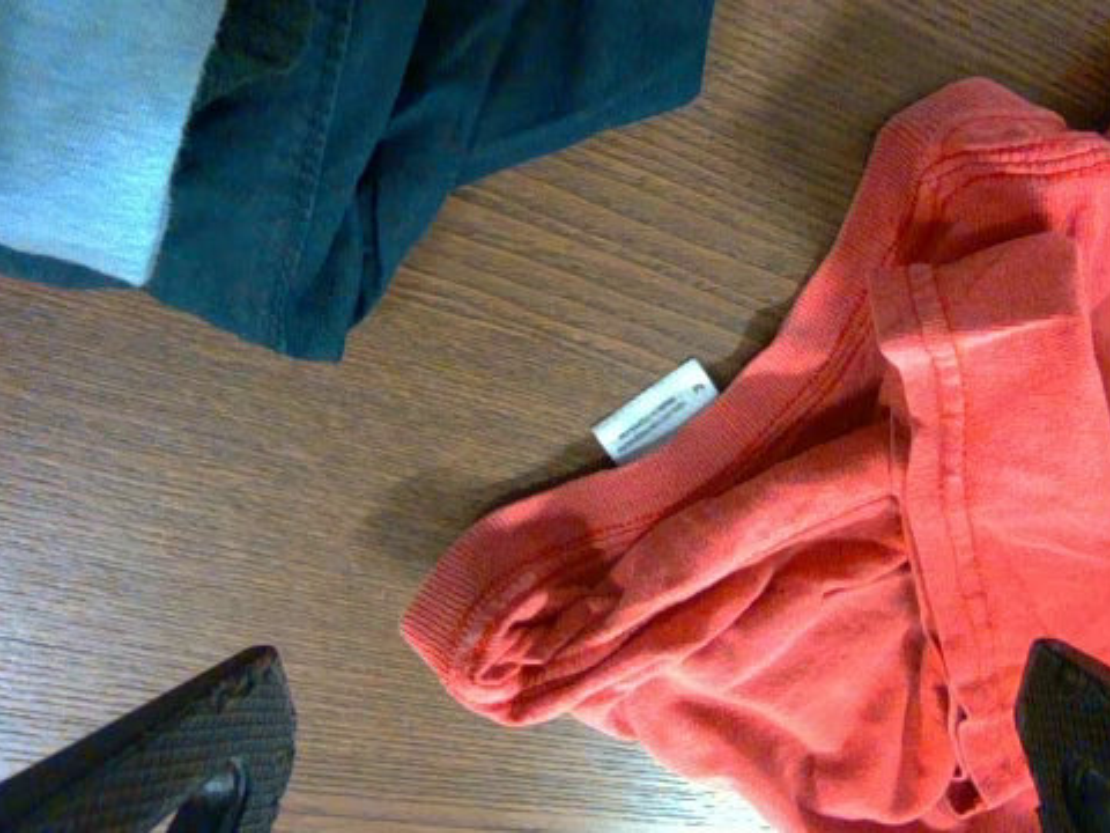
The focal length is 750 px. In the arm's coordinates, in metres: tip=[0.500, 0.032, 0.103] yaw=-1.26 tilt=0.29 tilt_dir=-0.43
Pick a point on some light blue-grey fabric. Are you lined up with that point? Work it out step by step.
Light blue-grey fabric: pixel (61, 79)
Spot straight below the gripper: (579, 447)
Error right in the picture ≈ -0.073 m
Error up in the picture ≈ 0.074 m
Picture right, in the arm's axes = (cos(yaw), sin(yaw)) = (cos(-1.26), sin(-1.26)) = (0.306, -0.952)
Picture up, in the arm's axes = (-sin(yaw), cos(yaw)) = (0.952, 0.306)
Move = error right × picture right + error up × picture up = -0.073 × (0.306, -0.952) + 0.074 × (0.952, 0.306) = (0.048, 0.092) m
Goal = tip + move = (0.500, 0.032) + (0.048, 0.092) = (0.548, 0.124) m
Length of the move = √(0.048² + 0.092²) = 0.104 m
Lined up (within 0.02 m)? 0.104 ≥ 0.02, so no
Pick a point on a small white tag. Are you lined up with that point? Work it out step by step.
Small white tag: pixel (637, 429)
Spot straight below the gripper: (579, 447)
Error right in the picture ≈ 0.015 m
Error up in the picture ≈ 0.005 m
Picture right, in the arm's axes = (cos(yaw), sin(yaw)) = (cos(-1.26), sin(-1.26)) = (0.306, -0.952)
Picture up, in the arm's axes = (-sin(yaw), cos(yaw)) = (0.952, 0.306)
Move = error right × picture right + error up × picture up = 0.015 × (0.306, -0.952) + 0.005 × (0.952, 0.306) = (0.009, -0.013) m
Goal = tip + move = (0.500, 0.032) + (0.009, -0.013) = (0.509, 0.019) m
Length of the move = √(0.009² + (-0.013)²) = 0.016 m
Lined up (within 0.02 m)? 0.016 < 0.02, so yes
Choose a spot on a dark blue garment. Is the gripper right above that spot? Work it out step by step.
Dark blue garment: pixel (431, 91)
Spot straight below the gripper: (579, 447)
Error right in the picture ≈ -0.030 m
Error up in the picture ≈ 0.081 m
Picture right, in the arm's axes = (cos(yaw), sin(yaw)) = (cos(-1.26), sin(-1.26)) = (0.306, -0.952)
Picture up, in the arm's axes = (-sin(yaw), cos(yaw)) = (0.952, 0.306)
Move = error right × picture right + error up × picture up = -0.030 × (0.306, -0.952) + 0.081 × (0.952, 0.306) = (0.068, 0.053) m
Goal = tip + move = (0.500, 0.032) + (0.068, 0.053) = (0.568, 0.085) m
Length of the move = √(0.068² + 0.053²) = 0.086 m
Lined up (within 0.02 m)? 0.086 ≥ 0.02, so no
